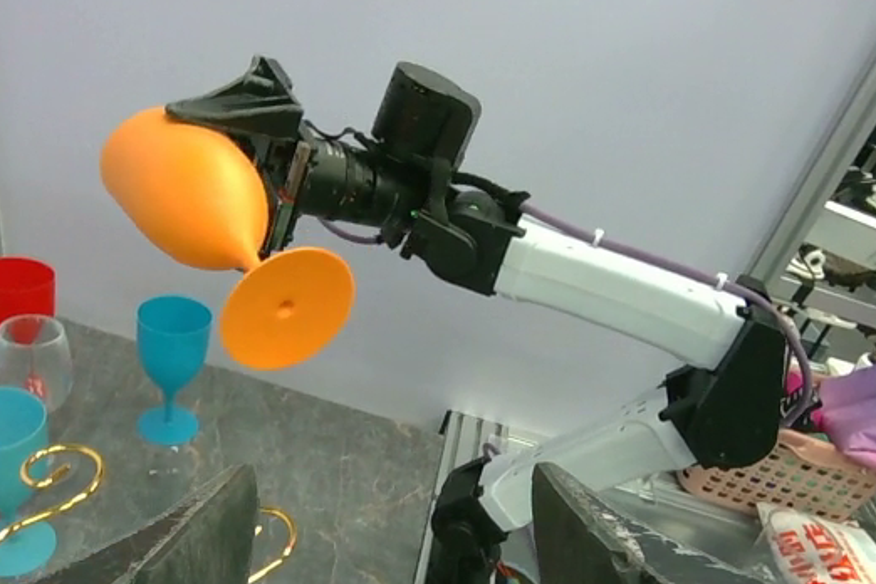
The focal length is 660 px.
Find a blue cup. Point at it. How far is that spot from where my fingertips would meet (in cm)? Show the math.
Where the fingertips would meet: at (390, 471), depth ≈ 14.9 cm
Blue cup: at (173, 321), depth ≈ 77.5 cm
Ahead = object depth - fingertip depth = 77.5 - 14.9 = 62.6 cm
Right of the fingertips ≈ -26.8 cm
Down from the fingertips ≈ -9.6 cm
Total distance = sqrt(ahead^2 + right^2 + down^2) = sqrt(62.6^2 + (-26.8)^2 + (-9.6)^2) = 68.8 cm
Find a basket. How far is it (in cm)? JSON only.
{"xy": [806, 475], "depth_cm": 86.9}
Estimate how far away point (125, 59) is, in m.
0.792
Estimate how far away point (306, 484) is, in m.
0.800
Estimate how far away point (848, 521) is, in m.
0.905
